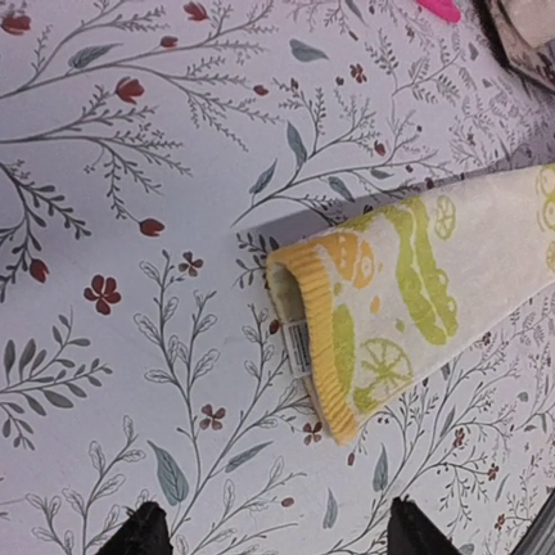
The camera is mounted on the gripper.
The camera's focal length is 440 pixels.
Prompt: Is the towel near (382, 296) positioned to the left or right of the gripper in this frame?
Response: right

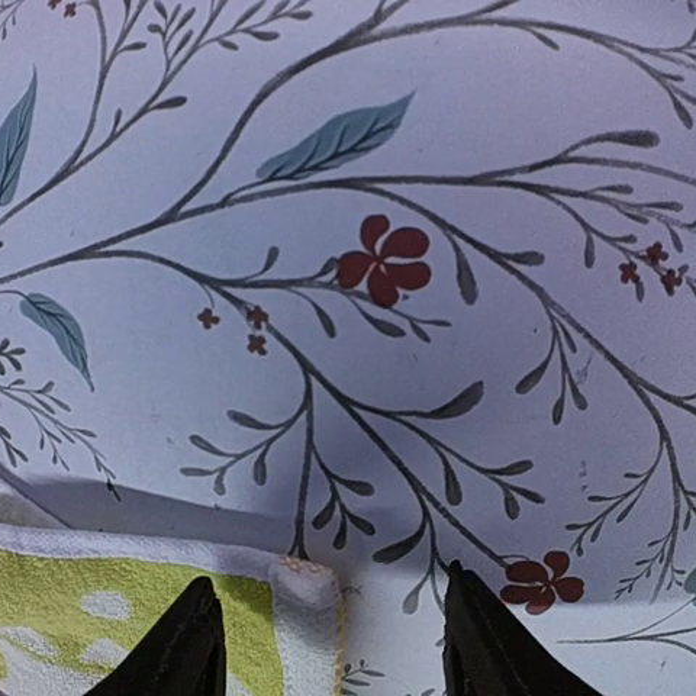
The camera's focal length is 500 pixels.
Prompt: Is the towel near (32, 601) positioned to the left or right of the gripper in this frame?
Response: left

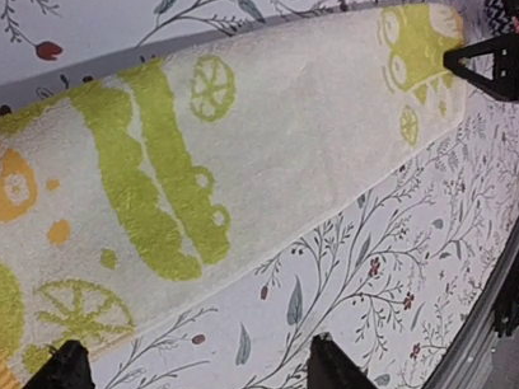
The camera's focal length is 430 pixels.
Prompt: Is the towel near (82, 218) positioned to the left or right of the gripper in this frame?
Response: left

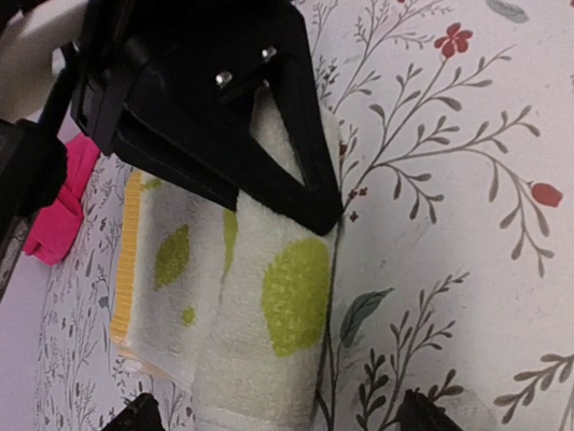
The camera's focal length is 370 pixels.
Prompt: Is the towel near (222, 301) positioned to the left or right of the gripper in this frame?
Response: left

